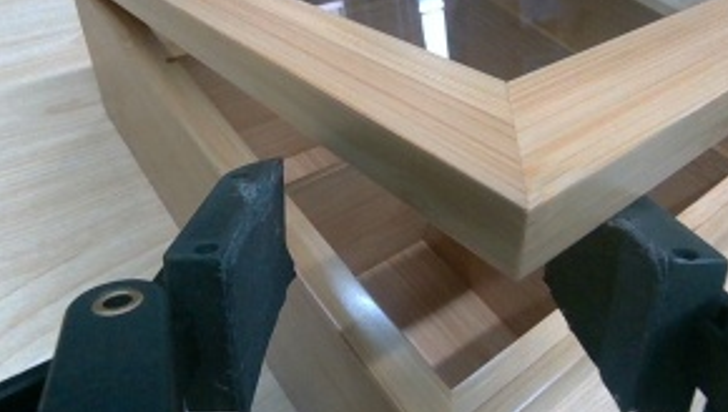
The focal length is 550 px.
Q: Where along the depth axis is point (505, 330), counting from the camera?
A: Approximately 20.6 cm
Q: I'm wondering how far point (48, 18) is from point (310, 335).
A: Approximately 28.7 cm
Q: How far back from the lens is point (86, 260)?
A: Approximately 21.3 cm
Q: Tell me the distance from the viewpoint to point (320, 352).
A: Approximately 13.7 cm
Q: In this picture, how far from the camera is point (197, 111)?
A: Approximately 16.5 cm
Q: So how far is point (392, 388) from point (505, 330)?
A: Approximately 10.6 cm
Q: distance from camera to point (48, 18)?
A: Approximately 31.8 cm
